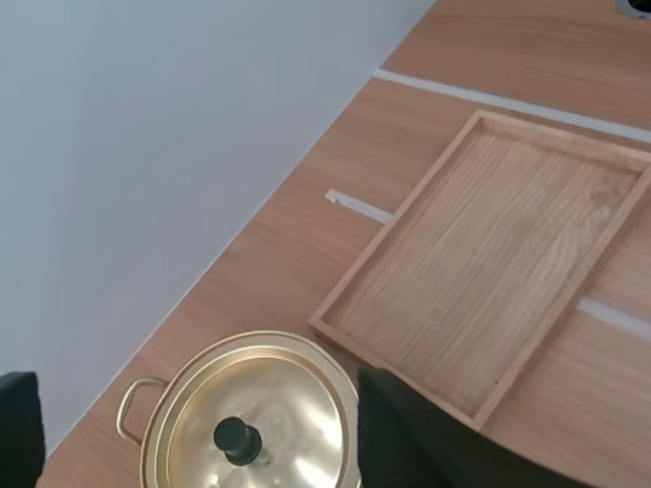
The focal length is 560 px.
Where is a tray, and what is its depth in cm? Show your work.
Pixel: (492, 257)
Opposite edges: (414, 188), (571, 304)
Span in pixels = √((571 − 414)² + (304 − 188)²) = 195 px
Real span ≈ 14.6 cm
Distance from the camera = focal length × real span / span in pixels = 560 × 14.6 / 195 = 41.9 cm
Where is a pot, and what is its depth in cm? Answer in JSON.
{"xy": [251, 462], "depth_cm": 33.9}
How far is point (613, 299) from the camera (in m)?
0.384
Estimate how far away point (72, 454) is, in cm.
47.7
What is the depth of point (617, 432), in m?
0.345
